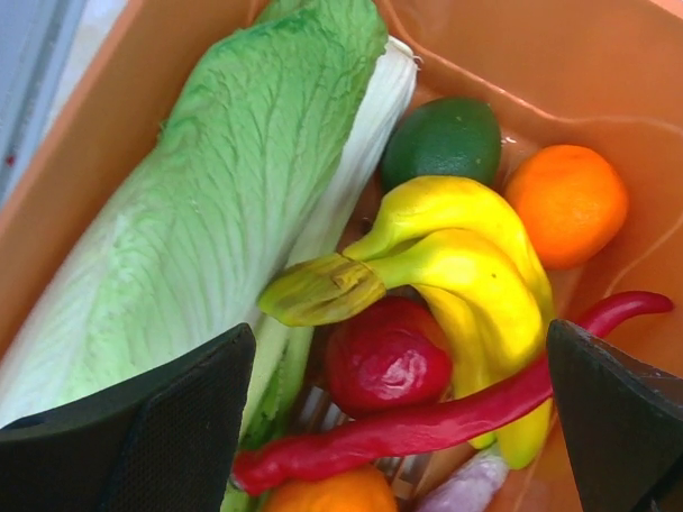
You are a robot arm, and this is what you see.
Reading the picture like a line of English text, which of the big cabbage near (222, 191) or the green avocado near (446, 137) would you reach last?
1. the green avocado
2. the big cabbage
1. the green avocado
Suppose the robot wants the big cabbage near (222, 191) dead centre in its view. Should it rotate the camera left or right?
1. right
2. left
2. left
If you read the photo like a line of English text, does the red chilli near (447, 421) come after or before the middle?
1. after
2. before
1. after
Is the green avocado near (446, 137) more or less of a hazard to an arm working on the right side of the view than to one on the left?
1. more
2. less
1. more
